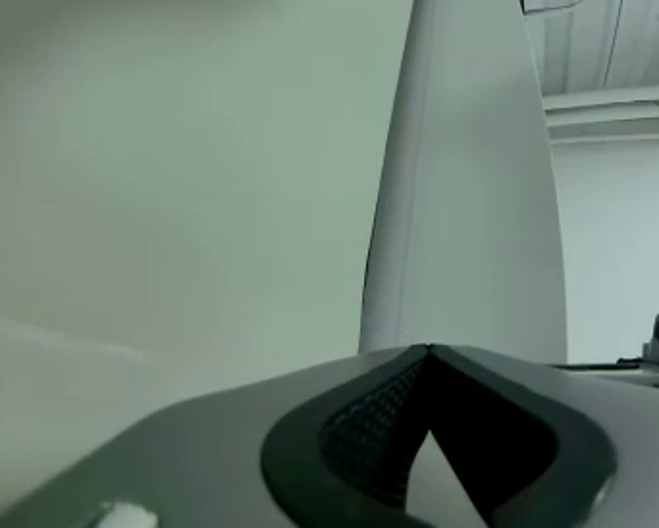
**Question:** Compute the depth of the spot at (380, 232) in camera coordinates.
(A) 52 cm
(B) 26 cm
(C) 74 cm
(D) 36 cm
**Answer:** (D)

**Question:** Find the depth of the spot at (397, 290).
(A) 61 cm
(B) 113 cm
(C) 208 cm
(D) 33 cm
**Answer:** (D)

**Question:** Give me the range from the camera to the spot at (656, 291).
(A) 59 cm
(B) 108 cm
**Answer:** (B)

**Question:** Depth reading at the spot at (440, 261)?
(A) 67 cm
(B) 14 cm
(C) 31 cm
**Answer:** (C)

**Question:** what's the gap in depth from the spot at (559, 106) to the spot at (582, 166)
(A) 21 cm
(B) 10 cm
(C) 102 cm
(D) 47 cm
**Answer:** (A)

**Question:** what is distance of the spot at (449, 133) to the camera
(A) 98 cm
(B) 168 cm
(C) 58 cm
(D) 34 cm
**Answer:** (D)

**Question:** distance the spot at (440, 261) and the spot at (582, 166)
(A) 431 cm
(B) 204 cm
**Answer:** (B)

